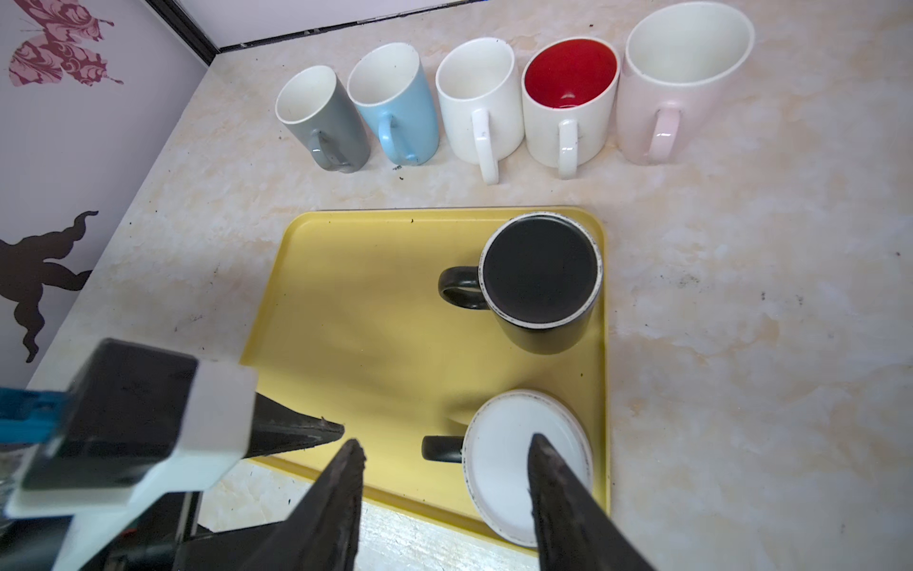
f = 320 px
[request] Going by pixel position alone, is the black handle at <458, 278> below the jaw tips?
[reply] No.
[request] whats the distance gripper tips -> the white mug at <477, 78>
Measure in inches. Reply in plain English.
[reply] The distance from the fingertips to the white mug at <477, 78> is 14.3 inches.
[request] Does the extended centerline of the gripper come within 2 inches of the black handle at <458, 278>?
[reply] yes
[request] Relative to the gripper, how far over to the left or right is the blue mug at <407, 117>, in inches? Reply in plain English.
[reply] Compared with the fingertips, the blue mug at <407, 117> sits off to the side by 1.7 inches to the left.
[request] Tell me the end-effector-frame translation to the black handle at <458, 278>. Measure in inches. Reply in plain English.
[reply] The fingertips will meet the black handle at <458, 278> after a gripper-frame move of 0.3 inches to the right, 1.0 inches down and 6.3 inches forward.
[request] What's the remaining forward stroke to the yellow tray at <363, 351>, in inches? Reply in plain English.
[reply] For the fingertips to be even with the yellow tray, the arm must advance 8.1 inches.
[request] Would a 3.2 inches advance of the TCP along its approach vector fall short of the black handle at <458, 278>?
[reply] yes
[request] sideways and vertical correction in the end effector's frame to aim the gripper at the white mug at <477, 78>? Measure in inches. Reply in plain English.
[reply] The alignment correction needed for the white mug at <477, 78> in the end effector's frame is 1.3 inches to the right and 4.4 inches up.
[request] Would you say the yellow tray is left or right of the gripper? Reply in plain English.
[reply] In this image, the yellow tray sits on the gripper's left.
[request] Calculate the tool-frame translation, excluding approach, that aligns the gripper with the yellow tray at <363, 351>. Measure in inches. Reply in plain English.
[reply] The sideways and vertical offset from the gripper's axis to the yellow tray at <363, 351> is 3.5 inches to the left and 5.2 inches down.
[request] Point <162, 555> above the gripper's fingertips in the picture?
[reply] No.
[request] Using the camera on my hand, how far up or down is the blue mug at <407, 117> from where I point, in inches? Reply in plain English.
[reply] To line the gripper up with the blue mug at <407, 117> in its own frame, it must move 3.0 inches up.
